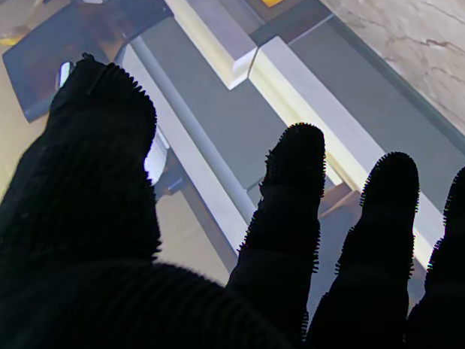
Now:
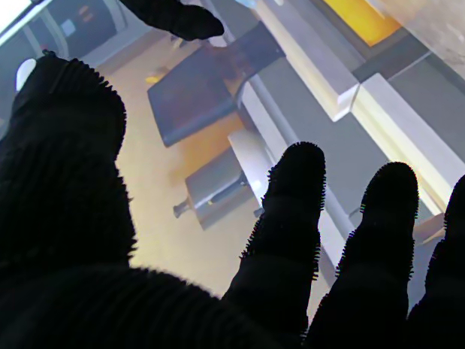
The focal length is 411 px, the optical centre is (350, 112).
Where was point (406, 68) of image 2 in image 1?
[307, 31]
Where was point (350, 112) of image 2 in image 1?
[247, 79]
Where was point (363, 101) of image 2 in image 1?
[261, 66]
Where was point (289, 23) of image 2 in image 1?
out of view
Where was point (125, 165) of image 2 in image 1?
out of view
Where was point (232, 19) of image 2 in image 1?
out of view
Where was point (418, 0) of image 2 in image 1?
out of view
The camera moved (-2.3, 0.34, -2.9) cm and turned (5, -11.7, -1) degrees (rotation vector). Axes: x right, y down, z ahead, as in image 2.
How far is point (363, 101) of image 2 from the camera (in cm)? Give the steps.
Match in image 1: (261, 66)
Lens distortion: small
Corrected for the turn = (261, 66) rotated by (-5, 11.7, 1) degrees = (347, 102)
Disparity in x = 347 − 363 = -16 px
Pixels from centre = 347 − 350 = -3 px
Depth = (focal length × move right − pixels from centre × move ahead) / disparity = (411 × (-2.3) − (-3) × (-2.9)) / (-16) = (-945.3 − 8.7) / (-16) = -954 / (-16) = 59.6 cm
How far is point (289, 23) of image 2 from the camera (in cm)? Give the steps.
Match in image 1: out of view, so can't triangulate
Estimated depth ≈ 74.0 cm
